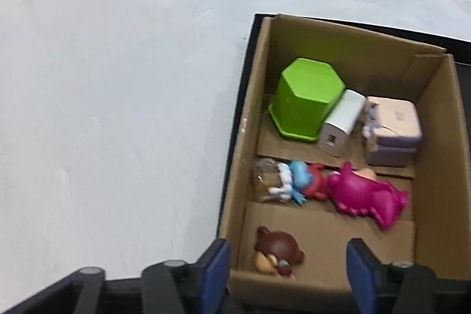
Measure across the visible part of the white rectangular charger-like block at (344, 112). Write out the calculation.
Real span ≈ 5.5 cm
Opposite edges: (326, 151), (355, 92)
Span in pixels = √((355 - 326)² + (151 - 92)²) = 66 px
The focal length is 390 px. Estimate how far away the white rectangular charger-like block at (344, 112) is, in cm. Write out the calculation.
Depth = focal length × real span / span in pixels = 390 × 5.5 / 66 = 32.5 cm
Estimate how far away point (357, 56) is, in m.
0.30
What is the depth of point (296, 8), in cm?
43.9
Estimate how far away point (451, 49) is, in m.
0.39
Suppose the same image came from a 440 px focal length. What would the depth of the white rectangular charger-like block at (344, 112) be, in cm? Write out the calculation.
Depth = focal length × real span / span in pixels = 440 × 5.5 / 66 = 36.7 cm
